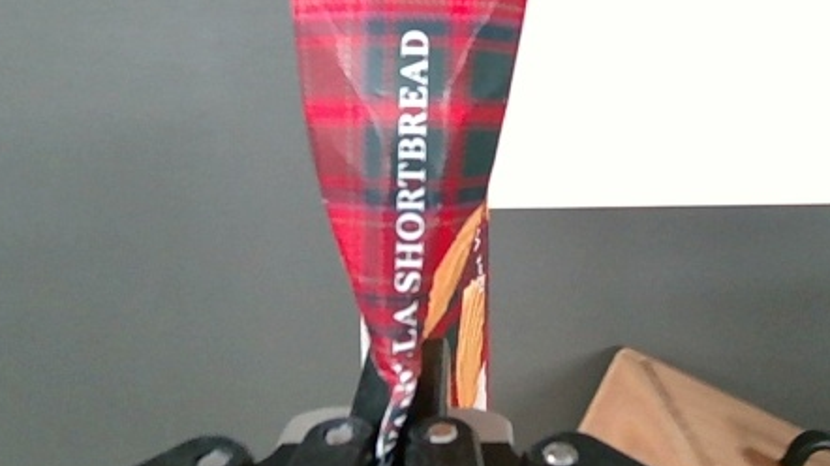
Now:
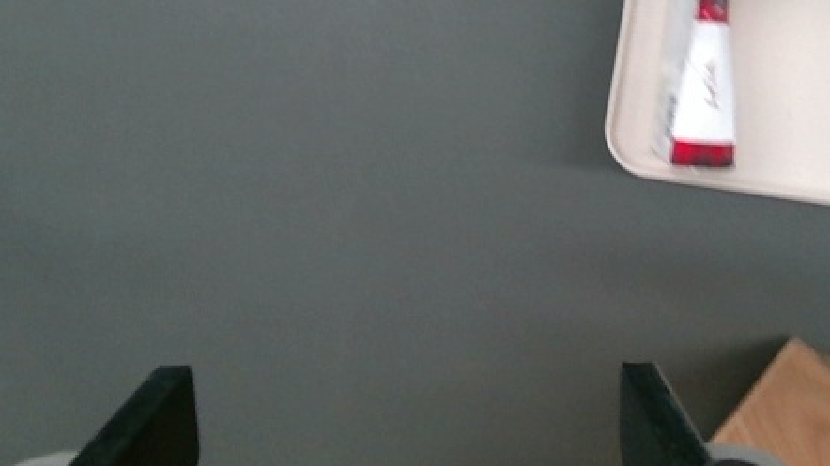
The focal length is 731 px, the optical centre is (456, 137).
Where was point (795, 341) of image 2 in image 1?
[625, 349]
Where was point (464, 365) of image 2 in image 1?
hidden
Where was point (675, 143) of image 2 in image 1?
hidden
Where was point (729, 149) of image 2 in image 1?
hidden
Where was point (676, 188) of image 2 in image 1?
hidden
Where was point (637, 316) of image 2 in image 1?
hidden
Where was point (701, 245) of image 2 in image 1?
[516, 267]
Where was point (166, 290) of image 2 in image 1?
out of view
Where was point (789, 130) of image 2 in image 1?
[580, 138]
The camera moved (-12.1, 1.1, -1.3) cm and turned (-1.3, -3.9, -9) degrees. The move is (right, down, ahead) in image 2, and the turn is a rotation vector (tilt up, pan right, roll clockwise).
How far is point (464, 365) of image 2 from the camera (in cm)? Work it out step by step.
Same point in image 1: hidden, so can't triangulate
Depth: about 58.9 cm
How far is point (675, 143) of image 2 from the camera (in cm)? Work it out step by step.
Same point in image 1: hidden, so can't triangulate
Depth: about 45.2 cm
